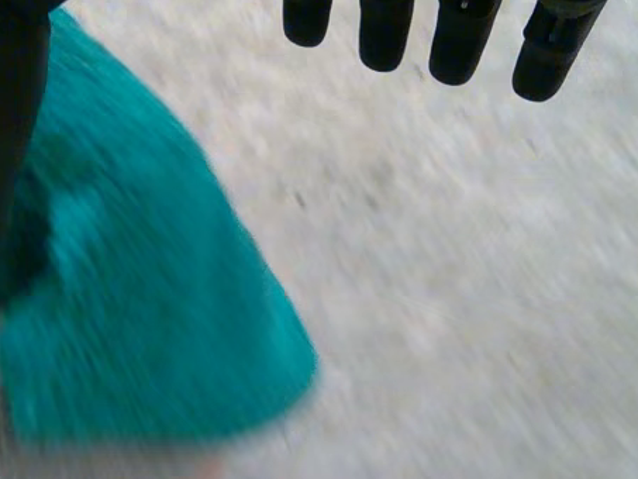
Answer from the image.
Query: From where this photo was taken, how far away is point [307, 283]? A rough figure will do. Reply in plain English.
Result: Depth: 0.58 m.
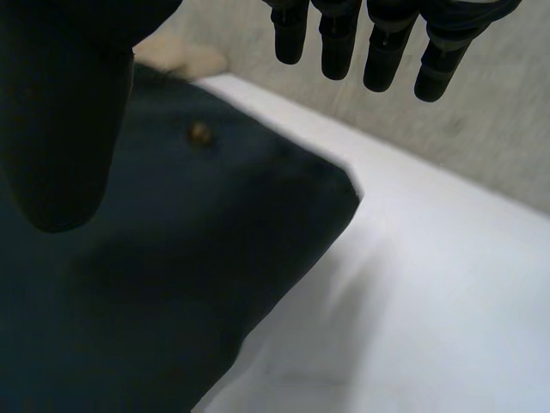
Query: From where this photo was taken, how far away is point [533, 303]? A rough figure will do. Reply in plain English.
Result: Depth: 0.30 m.
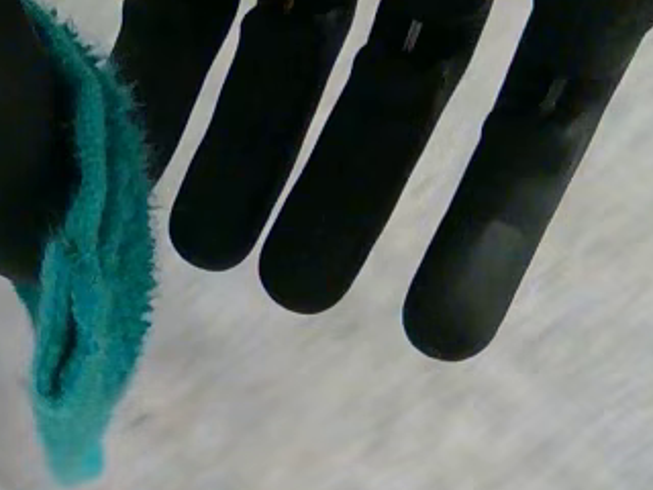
Query: From where this photo was taken, how far away is point [425, 393]? A rough figure will do. Reply in plain English.
Result: Depth: 0.53 m.
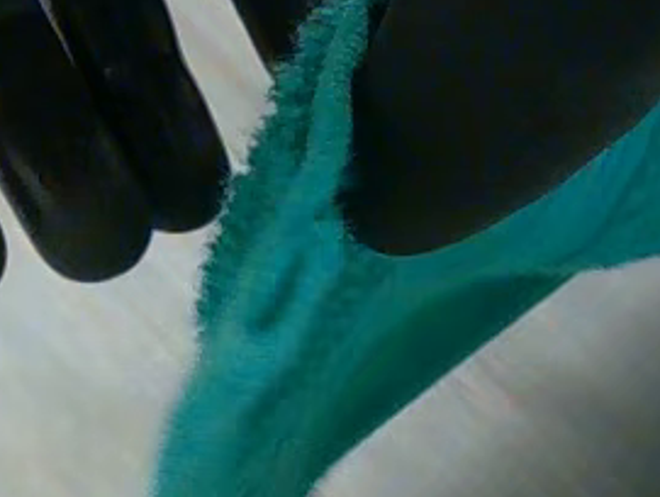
Query: From where this photo was taken, how far away is point [578, 447]? A rough figure will do. Reply in plain English.
Result: Depth: 0.58 m.
